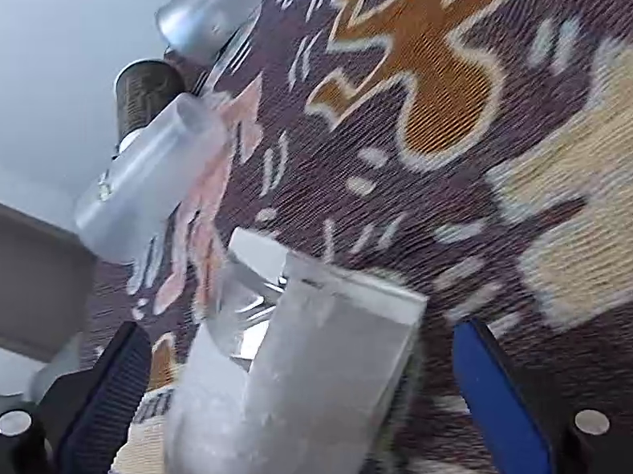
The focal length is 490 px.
Input: Gust hitting the patterned cloth at (626, 101) on its centre-facing side: would it move right or left in the photo?
Output: right
Input: Is more or less of the frosted cup at (158, 169) found on the photo's right half than on its left half?
Output: less
